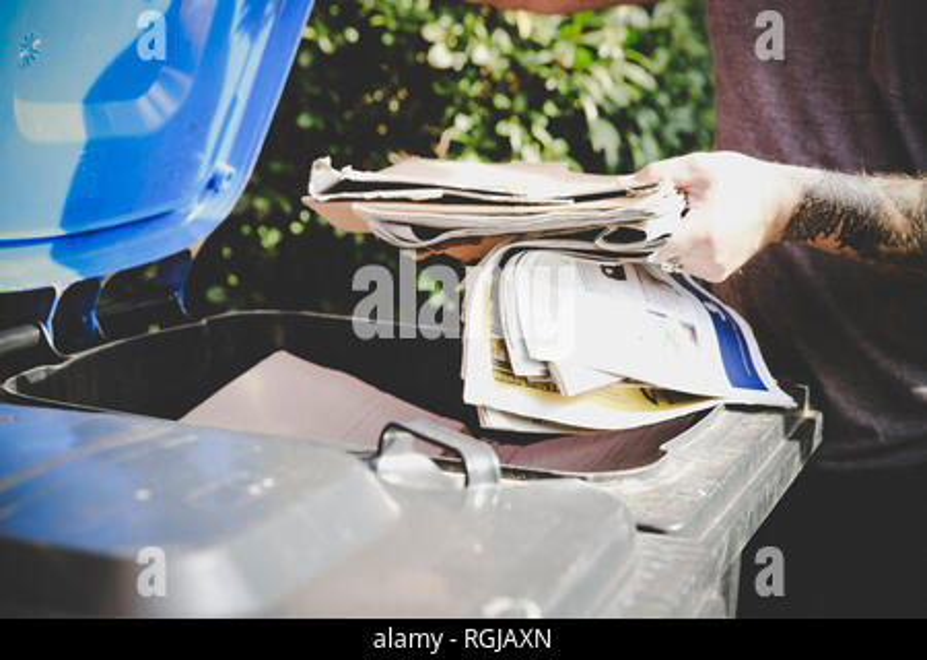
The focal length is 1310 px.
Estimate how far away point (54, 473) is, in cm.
92.2
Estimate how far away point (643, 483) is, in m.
1.06
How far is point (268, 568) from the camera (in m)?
0.86
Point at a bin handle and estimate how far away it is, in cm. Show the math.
Pixel: (452, 442)
Endpoints: (388, 425), (501, 471)
Span in pixels = √((501 − 388)² + (471 − 425)²) = 122 px
Actual span ≈ 9.0 cm
Distance = focal length × actual span ÷ span in pixels = 1310 × 9.0 ÷ 122 = 96.6 cm
